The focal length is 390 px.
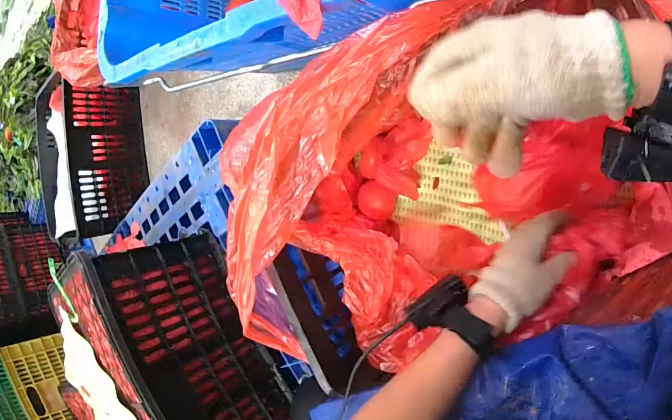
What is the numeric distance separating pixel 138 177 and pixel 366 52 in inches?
35.96

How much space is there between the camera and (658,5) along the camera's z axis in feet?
0.626

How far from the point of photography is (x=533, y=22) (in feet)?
0.539

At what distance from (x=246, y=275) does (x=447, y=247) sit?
0.851ft

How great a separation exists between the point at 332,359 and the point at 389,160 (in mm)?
271

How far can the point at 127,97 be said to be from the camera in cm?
100.3

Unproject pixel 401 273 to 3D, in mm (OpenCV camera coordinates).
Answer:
(83, 83, 493)

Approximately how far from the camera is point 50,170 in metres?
1.012

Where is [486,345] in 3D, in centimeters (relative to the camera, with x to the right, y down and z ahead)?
(13.8, 13.3, 32.9)

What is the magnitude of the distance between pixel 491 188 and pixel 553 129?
0.099m

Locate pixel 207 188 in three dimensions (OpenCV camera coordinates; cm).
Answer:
(-23.4, -3.3, 67.8)

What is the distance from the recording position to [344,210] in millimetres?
566

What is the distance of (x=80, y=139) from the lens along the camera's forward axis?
34.38 inches

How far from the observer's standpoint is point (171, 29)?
52.2 centimetres

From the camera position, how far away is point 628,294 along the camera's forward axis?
31.2 centimetres

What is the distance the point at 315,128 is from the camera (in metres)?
0.399
